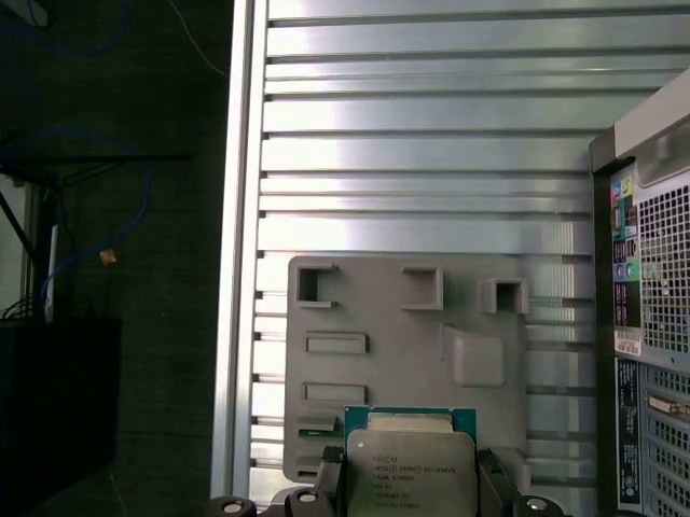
Question: Guess how far the surface at (455,333) is from the lens. Tell me briefly.
Answer: Roughly 0.299 meters.

Question: I'd like to know which is nearer the camera: the surface at (209,348) or the surface at (305,189). Tell me briefly.
Answer: The surface at (305,189), it seems.

Question: I'd like the distance from the camera to the surface at (411,55). Tell me briefly.
Answer: Roughly 0.421 meters.

Question: Which of the surface at (4,259) and the surface at (647,424) is at the front, depth-wise? Tell me briefly.
Answer: It's the surface at (647,424).

Question: depth from camera for the surface at (516,152)
Tell me briefly.
Answer: It's roughly 0.401 meters from the lens.

Question: how far away is the surface at (411,55) from the surface at (4,259)
Tell me briefly.
Answer: Approximately 1.314 meters.

